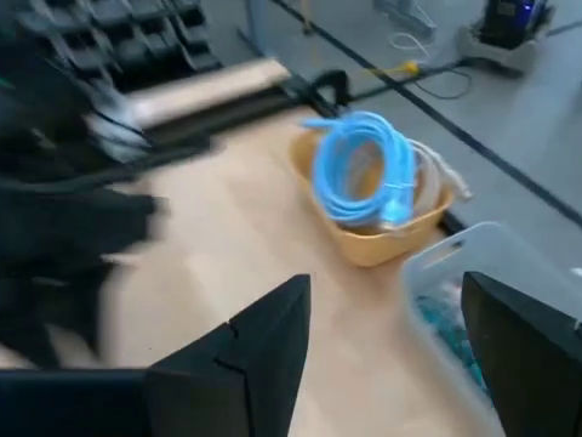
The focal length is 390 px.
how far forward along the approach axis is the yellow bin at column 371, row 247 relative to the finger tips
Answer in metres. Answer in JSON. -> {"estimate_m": 0.301}
